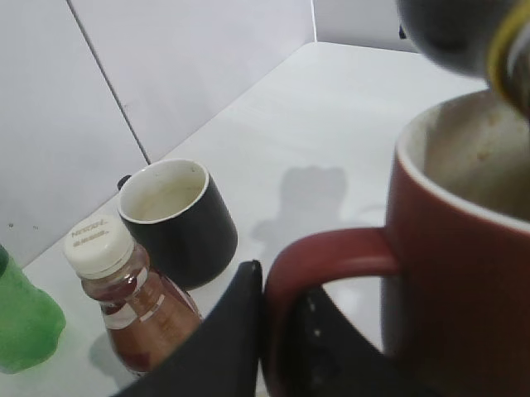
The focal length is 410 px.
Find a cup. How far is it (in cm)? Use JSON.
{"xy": [174, 231], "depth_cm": 29.7}
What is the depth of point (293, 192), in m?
0.419
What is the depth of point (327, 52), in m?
0.635
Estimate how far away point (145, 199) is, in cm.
33.0
